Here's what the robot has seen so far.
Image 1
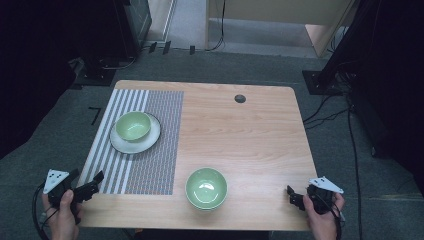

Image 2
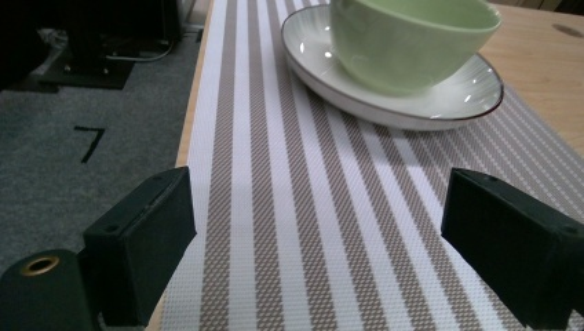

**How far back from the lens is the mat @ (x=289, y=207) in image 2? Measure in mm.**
roughly 162 mm

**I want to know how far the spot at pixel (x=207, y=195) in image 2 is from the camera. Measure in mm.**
roughly 159 mm

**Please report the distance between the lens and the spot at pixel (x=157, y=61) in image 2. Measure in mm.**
roughly 1366 mm

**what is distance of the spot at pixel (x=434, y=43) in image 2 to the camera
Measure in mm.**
roughly 181 mm

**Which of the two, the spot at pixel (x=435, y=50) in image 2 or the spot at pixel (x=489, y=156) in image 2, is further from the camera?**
the spot at pixel (x=489, y=156) in image 2

